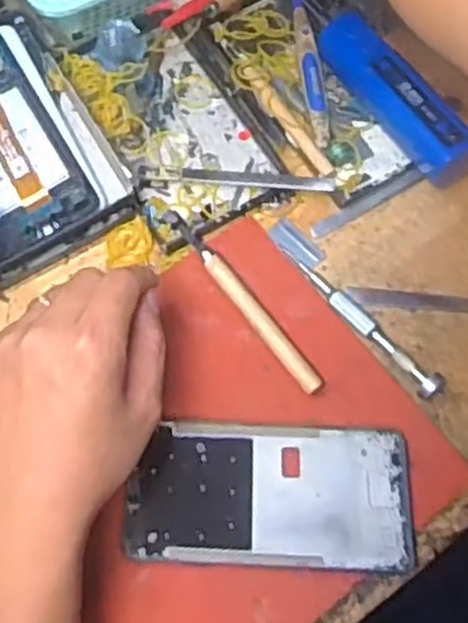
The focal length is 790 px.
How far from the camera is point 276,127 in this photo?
0.525 m

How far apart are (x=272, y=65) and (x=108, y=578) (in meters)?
0.342

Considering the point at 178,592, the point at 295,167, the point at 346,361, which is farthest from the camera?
the point at 295,167

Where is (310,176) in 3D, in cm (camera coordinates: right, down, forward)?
(5.0, -8.9, 51.3)

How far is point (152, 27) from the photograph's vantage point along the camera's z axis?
53.7cm

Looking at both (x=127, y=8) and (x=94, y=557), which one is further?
(x=127, y=8)

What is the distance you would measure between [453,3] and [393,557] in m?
0.279

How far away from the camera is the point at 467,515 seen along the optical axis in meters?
0.455

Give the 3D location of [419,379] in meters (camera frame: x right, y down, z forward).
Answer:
(0.106, 0.037, 0.471)

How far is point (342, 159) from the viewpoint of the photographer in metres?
0.520

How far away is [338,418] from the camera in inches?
18.28

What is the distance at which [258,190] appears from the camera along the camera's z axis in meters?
0.515

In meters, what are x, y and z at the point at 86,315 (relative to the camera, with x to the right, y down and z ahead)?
(-0.072, 0.001, 0.384)

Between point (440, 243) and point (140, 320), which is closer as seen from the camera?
point (140, 320)

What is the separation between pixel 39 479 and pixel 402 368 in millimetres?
219

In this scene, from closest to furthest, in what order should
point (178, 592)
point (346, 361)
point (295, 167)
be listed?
point (178, 592)
point (346, 361)
point (295, 167)

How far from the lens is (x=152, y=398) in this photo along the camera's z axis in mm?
402

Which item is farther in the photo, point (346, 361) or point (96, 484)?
point (346, 361)

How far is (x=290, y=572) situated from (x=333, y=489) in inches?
1.88

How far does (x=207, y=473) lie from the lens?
0.452 metres

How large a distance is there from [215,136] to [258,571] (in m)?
0.273

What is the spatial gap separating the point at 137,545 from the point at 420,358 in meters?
0.195

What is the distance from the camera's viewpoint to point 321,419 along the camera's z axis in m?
0.464
